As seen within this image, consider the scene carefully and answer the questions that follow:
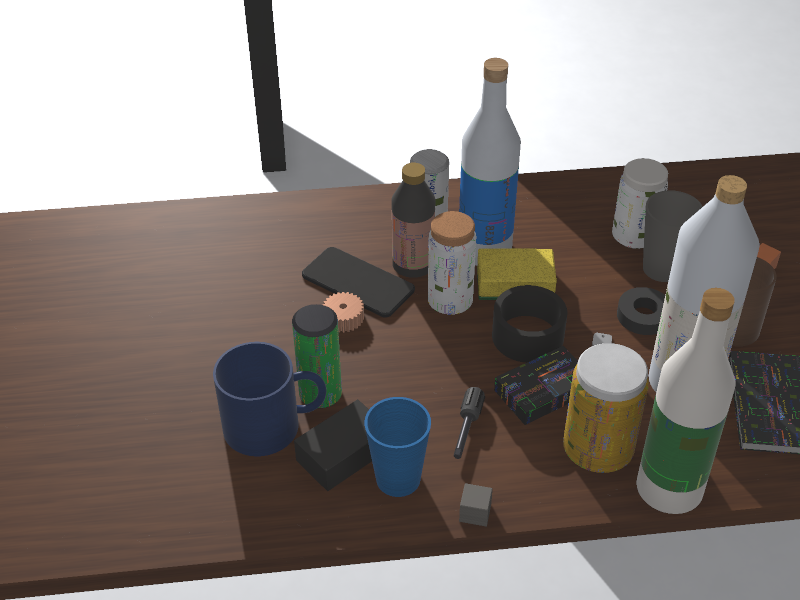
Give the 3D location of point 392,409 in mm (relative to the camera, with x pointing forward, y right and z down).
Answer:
(1306, -8, 123)

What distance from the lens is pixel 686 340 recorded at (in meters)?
1.35

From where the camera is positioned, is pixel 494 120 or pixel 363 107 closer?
pixel 494 120

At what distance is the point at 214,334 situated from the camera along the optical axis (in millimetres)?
1513

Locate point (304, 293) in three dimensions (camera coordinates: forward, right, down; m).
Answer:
(1.568, -0.129, -0.009)

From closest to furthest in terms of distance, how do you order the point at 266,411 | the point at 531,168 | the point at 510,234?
1. the point at 266,411
2. the point at 510,234
3. the point at 531,168

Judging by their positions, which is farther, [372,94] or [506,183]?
[372,94]

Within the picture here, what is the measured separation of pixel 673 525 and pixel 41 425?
755 mm

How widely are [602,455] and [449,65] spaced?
1.99m

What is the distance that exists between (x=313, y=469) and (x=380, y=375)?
17.8cm

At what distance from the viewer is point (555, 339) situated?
4.790 feet

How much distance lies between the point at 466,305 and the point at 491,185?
0.16m

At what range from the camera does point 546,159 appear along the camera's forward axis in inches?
111.75

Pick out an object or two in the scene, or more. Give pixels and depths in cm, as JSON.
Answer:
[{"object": "jar", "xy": [635, 199], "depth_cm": 156.5}, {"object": "cube", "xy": [475, 504], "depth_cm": 128.0}]

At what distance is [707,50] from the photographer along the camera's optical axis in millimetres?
3186

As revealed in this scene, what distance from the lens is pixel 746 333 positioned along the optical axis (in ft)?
4.85

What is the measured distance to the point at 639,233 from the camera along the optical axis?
1602mm

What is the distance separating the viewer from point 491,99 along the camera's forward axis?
1440mm
